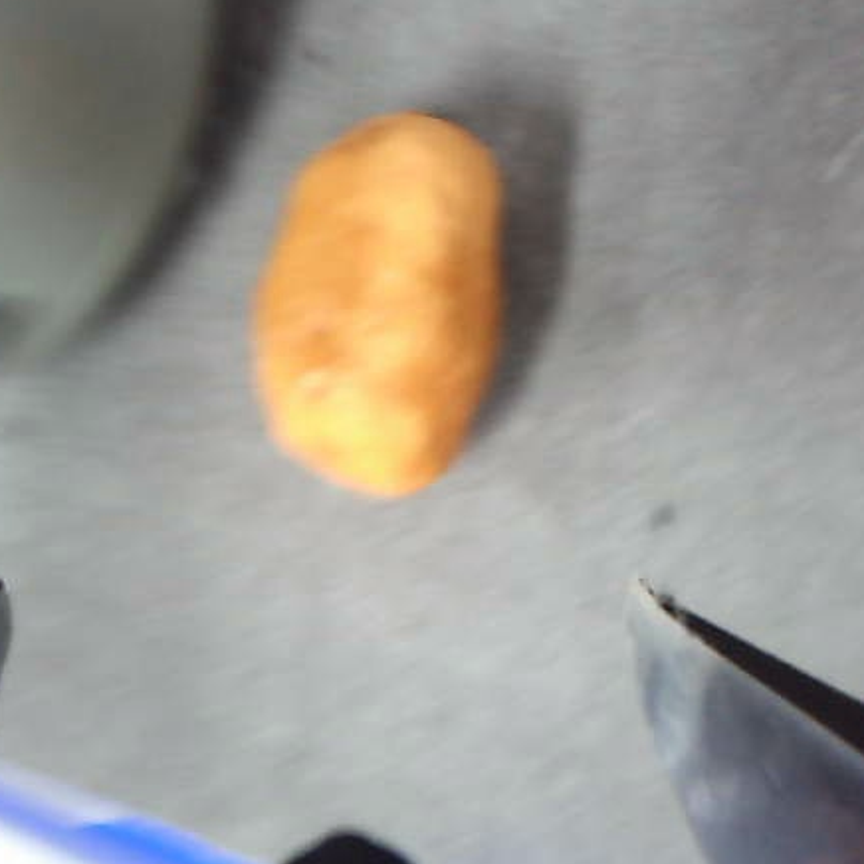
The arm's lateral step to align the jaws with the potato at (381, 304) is 1.1 centimetres right.
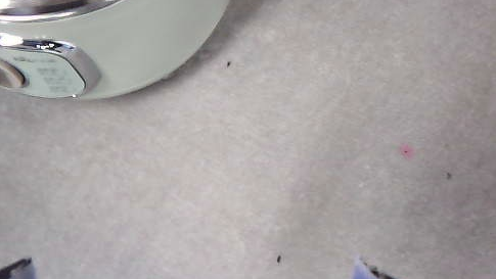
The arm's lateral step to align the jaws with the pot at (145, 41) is 3.7 centimetres left.
